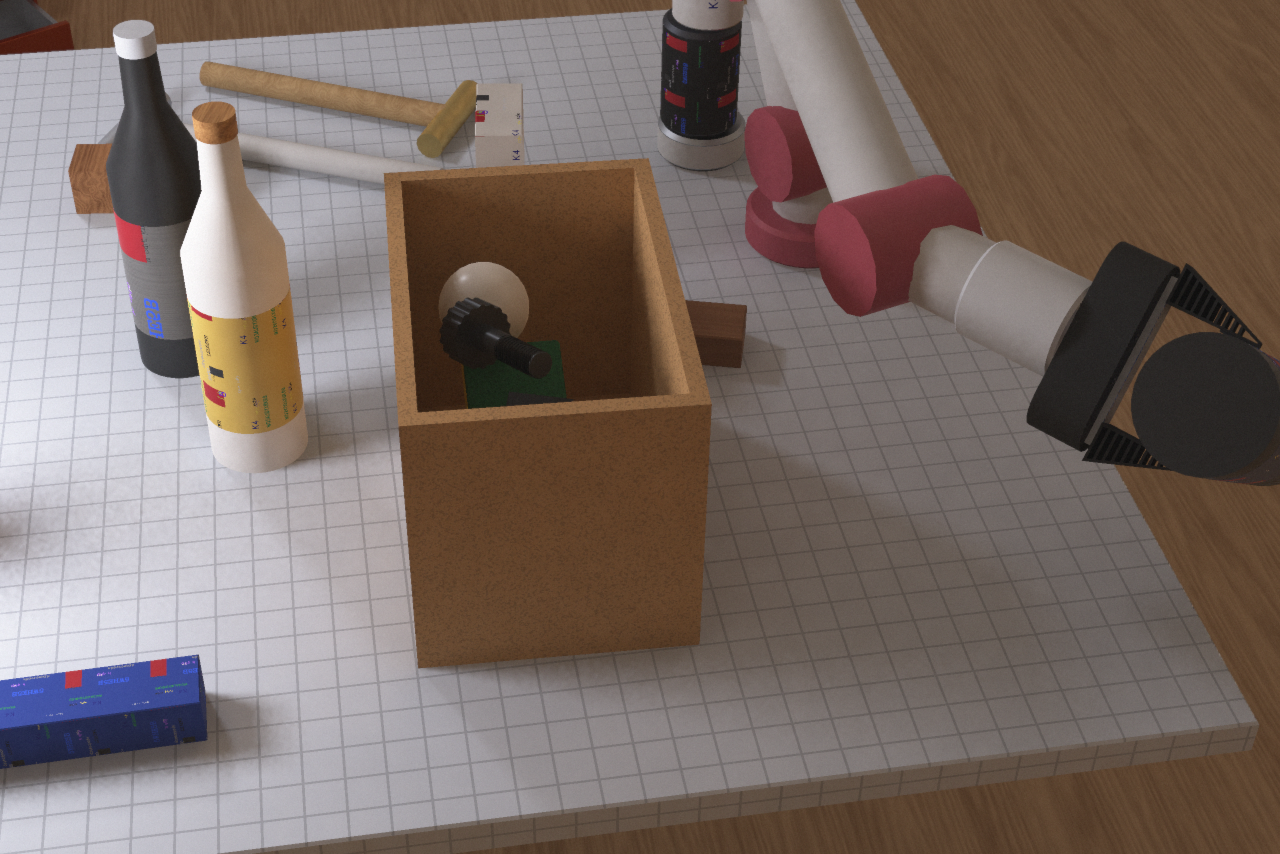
how about the can @ x=699, y=78, is it farther than 2.5 metres from the camera
Answer yes or no.
=> No.
Work out how far the bolt @ x=488, y=339 is from the bottle @ x=153, y=204.
=> 0.33 metres.
Tell me the distance from the camera to the bottle @ x=153, y=204.
=> 1.50 metres.
